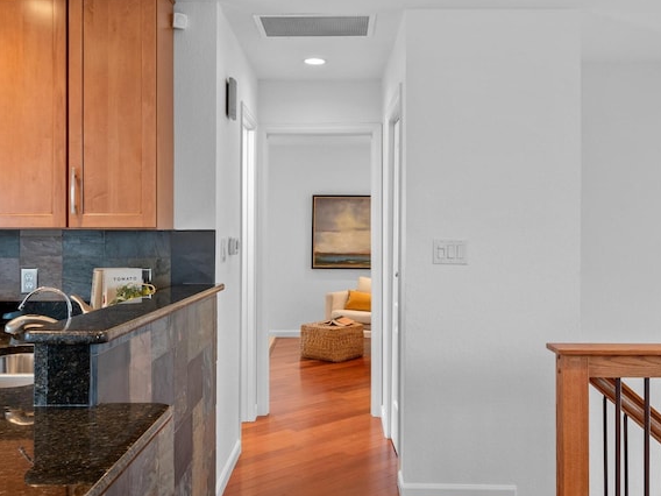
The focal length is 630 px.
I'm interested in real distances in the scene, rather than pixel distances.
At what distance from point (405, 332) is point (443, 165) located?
32.4 inches

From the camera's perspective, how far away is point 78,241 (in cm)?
300

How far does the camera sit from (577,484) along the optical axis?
212cm

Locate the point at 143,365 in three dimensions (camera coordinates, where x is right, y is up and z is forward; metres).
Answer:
(-0.55, -0.34, 1.83)

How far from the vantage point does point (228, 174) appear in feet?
10.6

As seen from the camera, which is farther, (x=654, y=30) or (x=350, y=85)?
(x=350, y=85)

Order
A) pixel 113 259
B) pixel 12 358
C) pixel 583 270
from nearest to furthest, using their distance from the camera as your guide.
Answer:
pixel 12 358 → pixel 113 259 → pixel 583 270

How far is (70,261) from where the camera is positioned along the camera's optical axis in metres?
3.00

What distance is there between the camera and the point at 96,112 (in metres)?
2.66

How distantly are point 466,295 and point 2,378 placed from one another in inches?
78.3

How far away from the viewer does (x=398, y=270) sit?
12.2ft

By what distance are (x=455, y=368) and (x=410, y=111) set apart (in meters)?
1.26

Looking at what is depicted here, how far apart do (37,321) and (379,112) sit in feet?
9.43

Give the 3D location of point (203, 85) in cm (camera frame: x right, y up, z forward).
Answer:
(-59, 75, 289)

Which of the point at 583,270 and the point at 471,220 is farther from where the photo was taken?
the point at 583,270

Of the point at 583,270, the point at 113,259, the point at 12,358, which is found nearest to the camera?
the point at 12,358

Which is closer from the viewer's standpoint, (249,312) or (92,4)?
(92,4)

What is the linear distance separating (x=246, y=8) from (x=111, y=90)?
0.78 metres

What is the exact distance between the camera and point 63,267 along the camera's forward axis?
3.01m

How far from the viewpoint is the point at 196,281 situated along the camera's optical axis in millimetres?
2904

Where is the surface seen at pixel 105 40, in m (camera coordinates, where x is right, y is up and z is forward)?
(-0.96, 0.88, 2.65)

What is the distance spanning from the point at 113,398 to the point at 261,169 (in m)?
2.96

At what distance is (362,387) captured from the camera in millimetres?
5223
